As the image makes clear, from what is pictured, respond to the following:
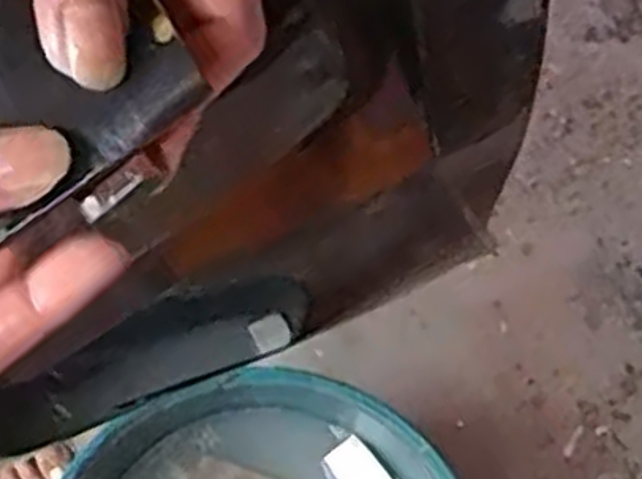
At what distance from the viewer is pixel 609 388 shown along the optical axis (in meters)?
1.037

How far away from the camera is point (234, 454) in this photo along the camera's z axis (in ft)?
2.659

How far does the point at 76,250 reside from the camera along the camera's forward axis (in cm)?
24.3

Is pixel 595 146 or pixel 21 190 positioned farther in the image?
pixel 595 146

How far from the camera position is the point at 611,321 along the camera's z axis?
1.054m

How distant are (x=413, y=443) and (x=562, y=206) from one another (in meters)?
0.470

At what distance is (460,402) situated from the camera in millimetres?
1022

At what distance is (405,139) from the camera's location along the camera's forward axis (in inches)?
20.00

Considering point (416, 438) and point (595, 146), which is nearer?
point (416, 438)

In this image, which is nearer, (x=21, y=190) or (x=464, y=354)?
(x=21, y=190)

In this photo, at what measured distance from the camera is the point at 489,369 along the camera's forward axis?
103.2 centimetres

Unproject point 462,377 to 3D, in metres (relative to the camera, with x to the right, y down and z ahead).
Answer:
(0.146, 0.143, 1.028)

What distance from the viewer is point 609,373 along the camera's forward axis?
1.041m

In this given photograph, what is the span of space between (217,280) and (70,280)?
1.321 ft

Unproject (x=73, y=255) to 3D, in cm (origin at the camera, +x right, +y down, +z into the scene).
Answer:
(-6.2, 0.4, 24.3)

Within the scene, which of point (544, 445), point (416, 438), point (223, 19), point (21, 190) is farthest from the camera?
point (544, 445)

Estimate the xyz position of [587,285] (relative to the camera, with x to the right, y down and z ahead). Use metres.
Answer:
(0.285, 0.049, 1.067)

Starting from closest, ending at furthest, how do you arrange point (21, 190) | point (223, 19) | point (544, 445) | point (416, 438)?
1. point (21, 190)
2. point (223, 19)
3. point (416, 438)
4. point (544, 445)

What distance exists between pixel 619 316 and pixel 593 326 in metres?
0.030

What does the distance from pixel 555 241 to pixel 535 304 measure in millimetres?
75

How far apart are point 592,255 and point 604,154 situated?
0.120 metres

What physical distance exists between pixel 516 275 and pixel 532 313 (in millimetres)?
44

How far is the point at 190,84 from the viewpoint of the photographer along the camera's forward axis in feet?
0.784
